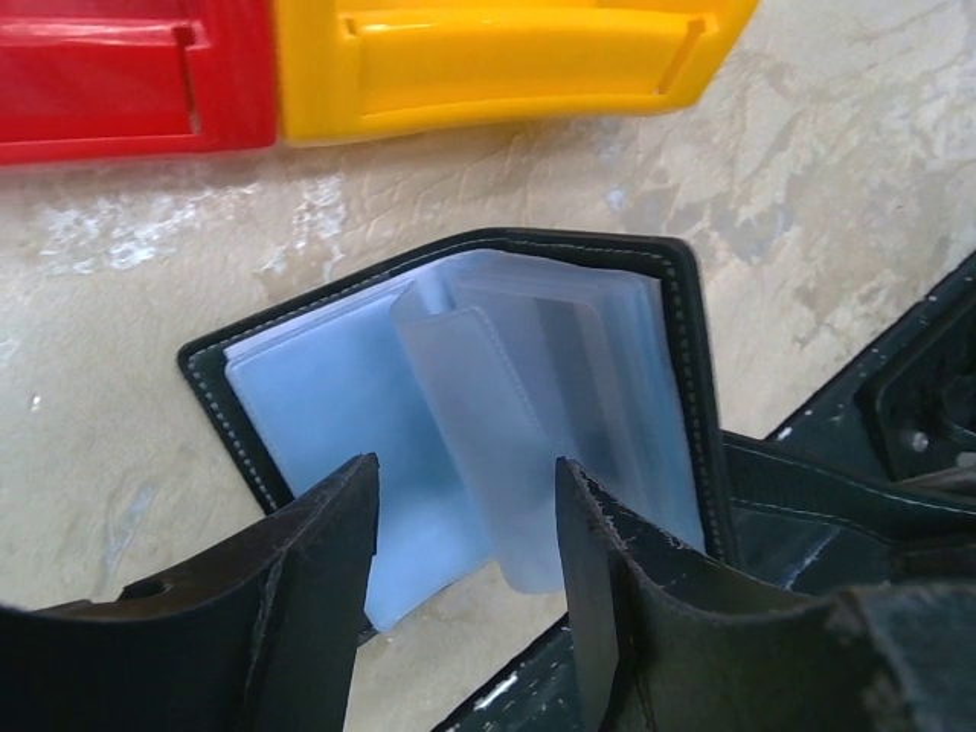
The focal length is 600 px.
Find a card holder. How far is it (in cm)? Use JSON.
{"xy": [490, 354], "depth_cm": 14.8}
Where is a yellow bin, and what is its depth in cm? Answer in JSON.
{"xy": [368, 67], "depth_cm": 12.0}
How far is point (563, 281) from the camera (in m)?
0.13
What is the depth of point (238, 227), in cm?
15.4
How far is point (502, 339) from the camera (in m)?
0.15
